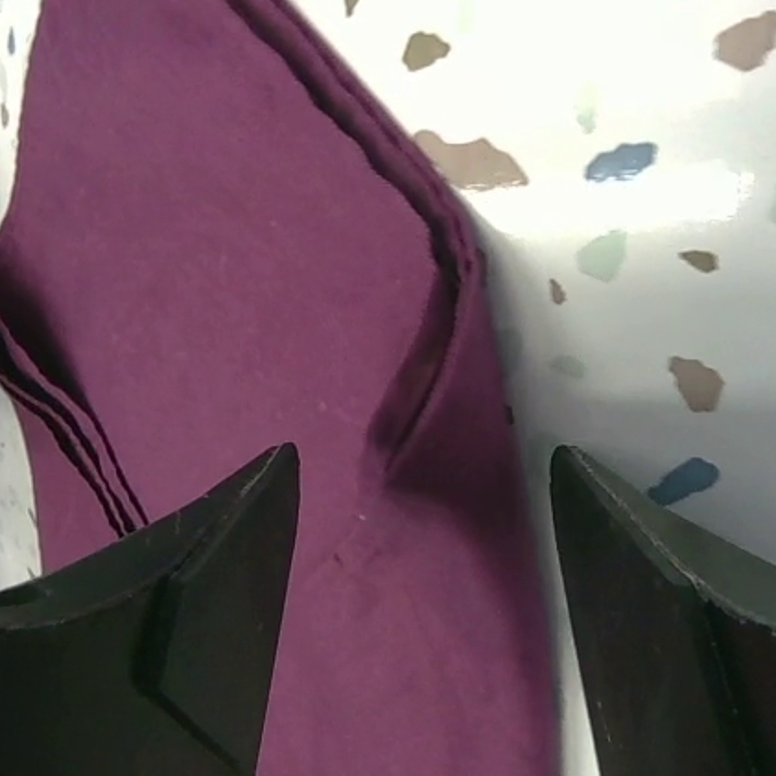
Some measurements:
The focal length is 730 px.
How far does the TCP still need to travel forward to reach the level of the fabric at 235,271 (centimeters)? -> about 7.6 cm
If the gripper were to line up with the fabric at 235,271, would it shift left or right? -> left
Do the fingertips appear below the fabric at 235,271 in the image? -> yes
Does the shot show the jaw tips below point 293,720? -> no
